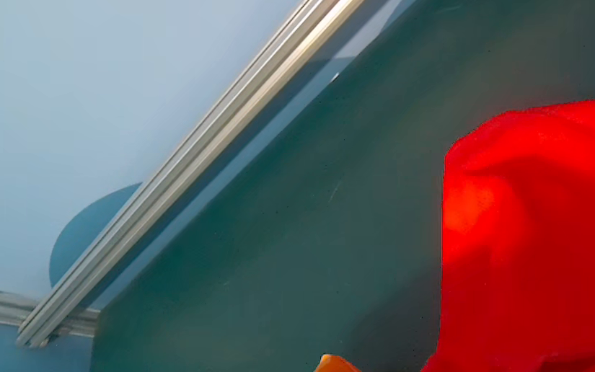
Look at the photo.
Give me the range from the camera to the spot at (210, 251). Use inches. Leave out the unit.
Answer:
24.7
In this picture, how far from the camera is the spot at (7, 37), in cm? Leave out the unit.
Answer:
50.3
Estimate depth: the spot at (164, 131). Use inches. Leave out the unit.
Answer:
23.3
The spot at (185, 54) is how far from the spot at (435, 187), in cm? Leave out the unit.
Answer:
28.9
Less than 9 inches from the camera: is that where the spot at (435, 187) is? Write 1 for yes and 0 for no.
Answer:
0
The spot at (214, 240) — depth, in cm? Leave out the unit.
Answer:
62.9
